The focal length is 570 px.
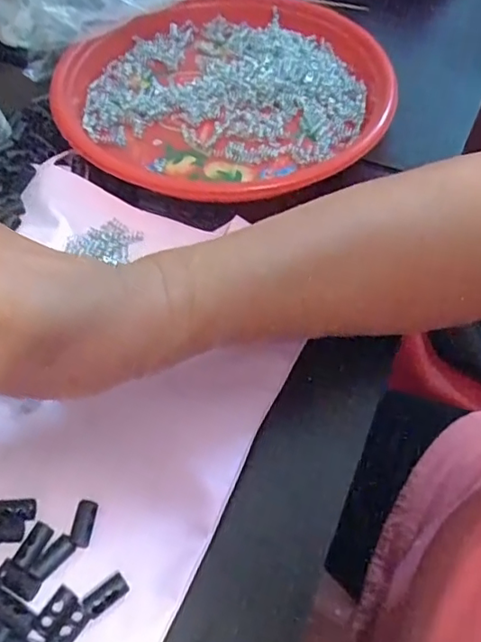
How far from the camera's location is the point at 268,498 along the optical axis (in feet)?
0.930

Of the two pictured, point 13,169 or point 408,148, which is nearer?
point 13,169

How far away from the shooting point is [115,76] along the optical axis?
429mm

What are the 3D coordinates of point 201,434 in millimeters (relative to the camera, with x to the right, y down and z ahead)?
(-19, 55, 287)

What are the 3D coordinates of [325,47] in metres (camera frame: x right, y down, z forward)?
(0.067, -0.216, 0.436)

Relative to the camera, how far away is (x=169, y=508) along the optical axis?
0.902ft

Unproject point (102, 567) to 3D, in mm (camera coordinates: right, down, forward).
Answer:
(-61, 108, 263)

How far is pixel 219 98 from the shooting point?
409 millimetres

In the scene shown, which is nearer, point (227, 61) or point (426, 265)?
point (426, 265)

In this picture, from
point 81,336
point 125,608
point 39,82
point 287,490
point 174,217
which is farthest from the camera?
point 39,82

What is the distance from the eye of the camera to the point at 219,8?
459 mm

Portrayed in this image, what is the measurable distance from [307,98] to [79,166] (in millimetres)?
169

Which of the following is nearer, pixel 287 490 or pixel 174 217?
pixel 287 490

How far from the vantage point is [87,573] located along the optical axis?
0.858 feet

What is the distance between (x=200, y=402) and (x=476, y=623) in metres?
0.158

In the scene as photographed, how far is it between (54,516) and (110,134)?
250mm

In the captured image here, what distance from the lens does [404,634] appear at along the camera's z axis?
0.349 m

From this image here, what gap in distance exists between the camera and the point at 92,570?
0.262 meters

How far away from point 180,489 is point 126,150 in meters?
0.229

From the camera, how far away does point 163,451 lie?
0.945 feet

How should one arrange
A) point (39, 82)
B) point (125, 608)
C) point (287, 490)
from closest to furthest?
point (125, 608), point (287, 490), point (39, 82)

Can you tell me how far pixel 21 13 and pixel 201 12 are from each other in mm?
143

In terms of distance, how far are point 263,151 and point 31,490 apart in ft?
0.812
